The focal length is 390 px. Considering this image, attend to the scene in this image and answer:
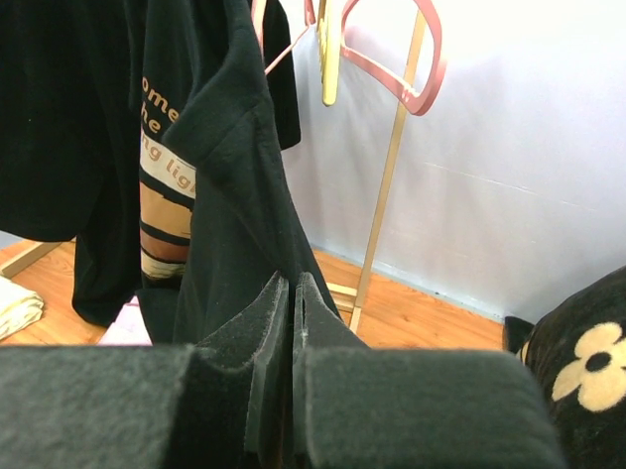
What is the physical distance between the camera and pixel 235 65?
146mm

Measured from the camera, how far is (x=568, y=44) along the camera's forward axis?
512 millimetres

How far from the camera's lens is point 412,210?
72.3 cm

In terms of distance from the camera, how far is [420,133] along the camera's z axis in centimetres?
65.6

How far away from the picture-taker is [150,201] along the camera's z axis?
310mm

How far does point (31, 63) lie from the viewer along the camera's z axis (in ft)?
1.285

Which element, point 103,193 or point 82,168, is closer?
point 82,168

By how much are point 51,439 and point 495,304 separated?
791 millimetres

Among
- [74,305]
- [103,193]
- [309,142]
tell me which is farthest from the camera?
[309,142]

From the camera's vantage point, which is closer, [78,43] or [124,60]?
[78,43]

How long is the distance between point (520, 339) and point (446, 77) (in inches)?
17.59

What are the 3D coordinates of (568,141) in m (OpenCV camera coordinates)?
(0.373, -0.136, 0.558)

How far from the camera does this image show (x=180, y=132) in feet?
0.480

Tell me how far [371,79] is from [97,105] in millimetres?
426

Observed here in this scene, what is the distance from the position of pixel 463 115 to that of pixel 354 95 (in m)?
0.189

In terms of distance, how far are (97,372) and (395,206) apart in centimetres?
72.7

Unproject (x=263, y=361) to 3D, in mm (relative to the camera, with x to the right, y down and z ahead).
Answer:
(-9, 23, 70)

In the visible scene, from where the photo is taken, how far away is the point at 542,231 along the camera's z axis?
0.627 m

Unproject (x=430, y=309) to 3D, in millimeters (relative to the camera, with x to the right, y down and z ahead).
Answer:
(213, 137, 702)

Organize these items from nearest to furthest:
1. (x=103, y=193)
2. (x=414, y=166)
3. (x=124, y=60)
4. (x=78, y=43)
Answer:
(x=78, y=43)
(x=124, y=60)
(x=103, y=193)
(x=414, y=166)

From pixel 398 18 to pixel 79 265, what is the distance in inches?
23.99

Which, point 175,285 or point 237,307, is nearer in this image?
point 237,307

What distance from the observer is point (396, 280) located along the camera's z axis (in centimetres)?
76.8
